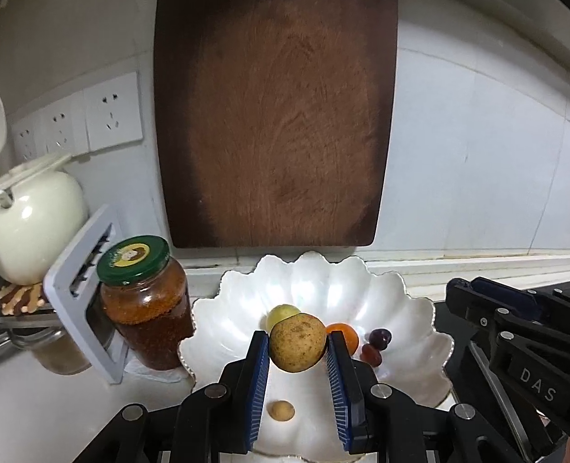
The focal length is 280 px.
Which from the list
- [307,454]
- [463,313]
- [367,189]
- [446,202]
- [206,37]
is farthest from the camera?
[446,202]

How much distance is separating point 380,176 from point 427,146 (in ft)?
0.314

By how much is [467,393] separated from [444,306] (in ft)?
0.522

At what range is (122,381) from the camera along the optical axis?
10.56 inches

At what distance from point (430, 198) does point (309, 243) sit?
0.643 feet

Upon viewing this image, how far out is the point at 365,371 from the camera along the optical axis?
0.083 m

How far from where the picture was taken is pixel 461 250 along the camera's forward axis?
42.0cm

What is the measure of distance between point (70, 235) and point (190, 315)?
0.175 meters

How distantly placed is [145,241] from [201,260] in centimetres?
13.5

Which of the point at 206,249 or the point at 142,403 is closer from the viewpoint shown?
the point at 142,403

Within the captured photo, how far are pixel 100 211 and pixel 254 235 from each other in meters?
0.208

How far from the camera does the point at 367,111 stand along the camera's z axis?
283mm

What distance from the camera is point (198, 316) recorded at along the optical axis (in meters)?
0.288

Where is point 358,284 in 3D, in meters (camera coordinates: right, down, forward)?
(0.101, 0.072, 0.371)

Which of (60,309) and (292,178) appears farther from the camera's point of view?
(292,178)

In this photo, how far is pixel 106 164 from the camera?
12.54 inches

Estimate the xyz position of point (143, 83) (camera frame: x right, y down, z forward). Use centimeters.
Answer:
(-17.1, -18.5, 27.4)

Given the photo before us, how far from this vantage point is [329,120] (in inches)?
11.38

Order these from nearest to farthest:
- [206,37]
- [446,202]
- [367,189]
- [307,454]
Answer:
[307,454] < [206,37] < [367,189] < [446,202]

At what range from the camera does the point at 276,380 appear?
27.7cm

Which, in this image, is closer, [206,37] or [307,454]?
[307,454]

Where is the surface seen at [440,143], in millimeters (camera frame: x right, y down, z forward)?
(212, -129, 331)

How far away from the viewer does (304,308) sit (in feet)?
1.218
